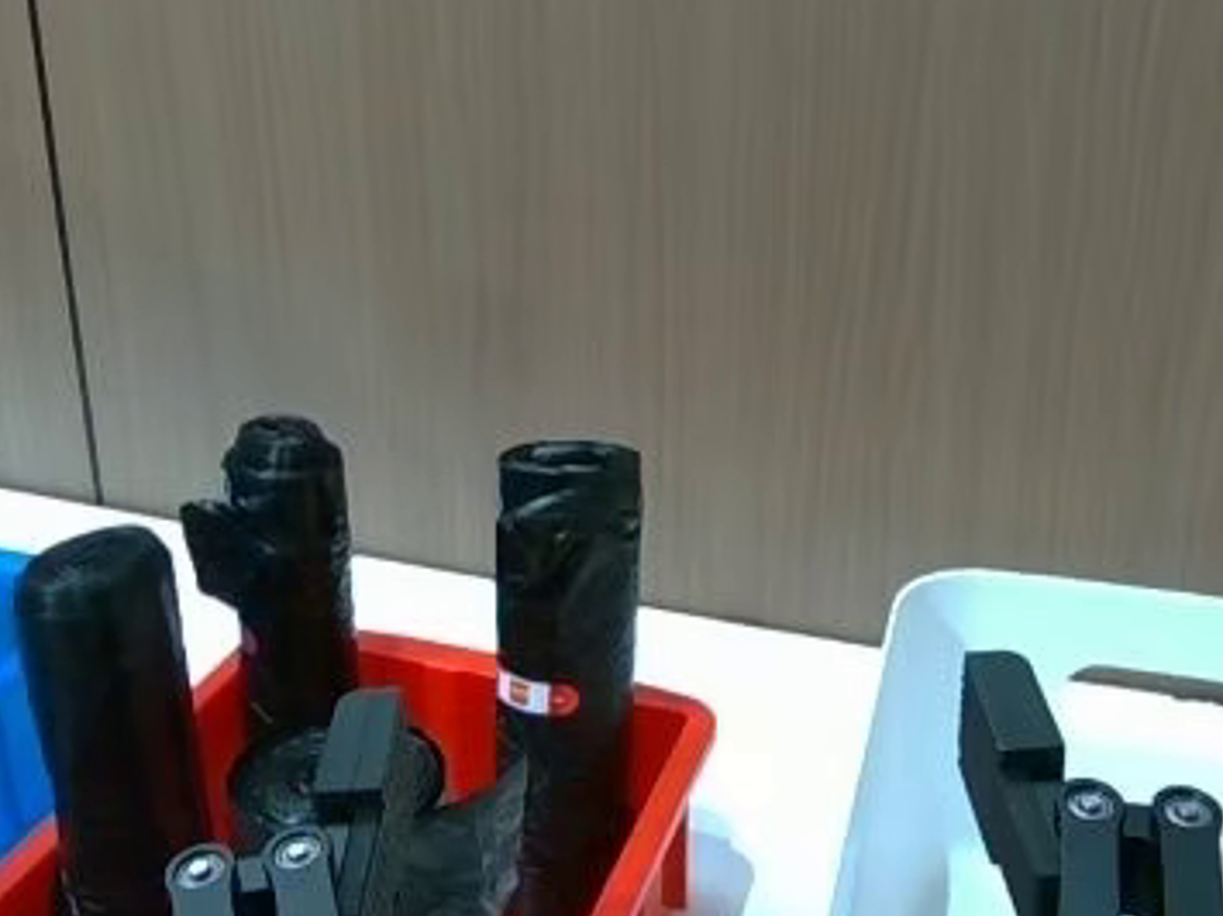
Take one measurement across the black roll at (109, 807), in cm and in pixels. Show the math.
Physical size ≈ 3.8 cm
Edge pixels: (58, 813), (202, 797)
Size in the image = √((202 - 58)² + (813 - 797)²) = 145 px
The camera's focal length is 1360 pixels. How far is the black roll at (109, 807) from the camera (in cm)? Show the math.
Depth = focal length · physical size / size in the image = 1360 · 3.8 / 145 = 35.6 cm
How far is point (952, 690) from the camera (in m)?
0.465
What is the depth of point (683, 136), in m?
0.584
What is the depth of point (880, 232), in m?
0.570
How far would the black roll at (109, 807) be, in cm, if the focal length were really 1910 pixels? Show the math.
Depth = focal length · physical size / size in the image = 1910 · 3.8 / 145 = 50.1 cm
